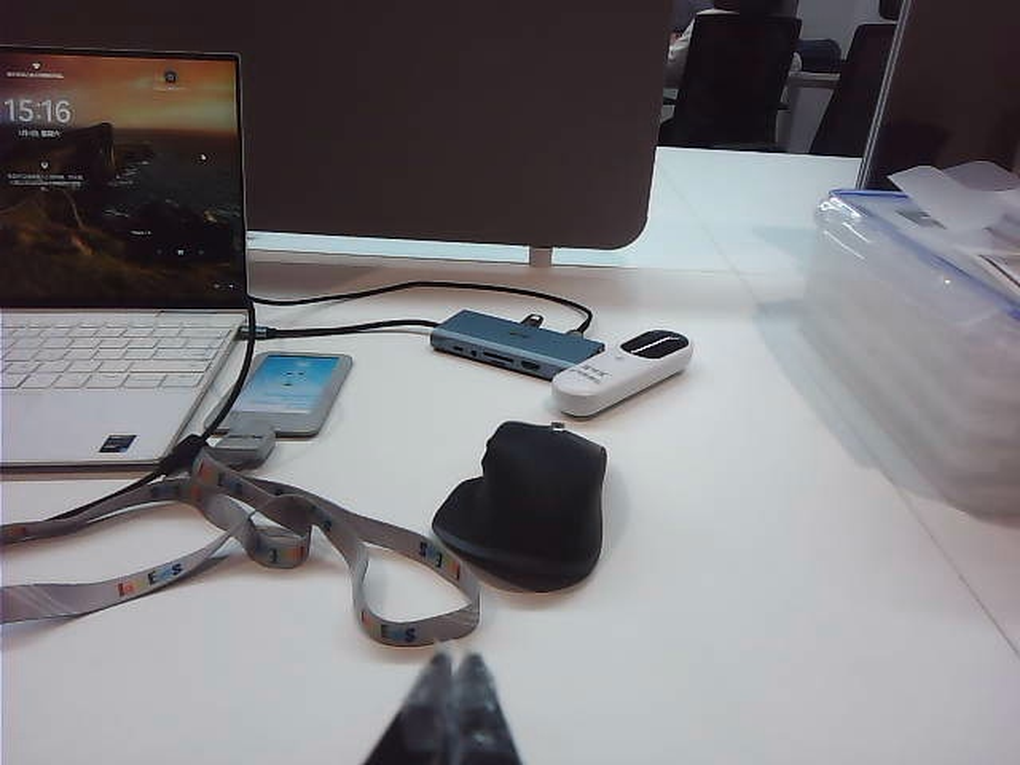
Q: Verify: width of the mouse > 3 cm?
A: Yes.
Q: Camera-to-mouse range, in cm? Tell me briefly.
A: I'd estimate 33.3 cm.
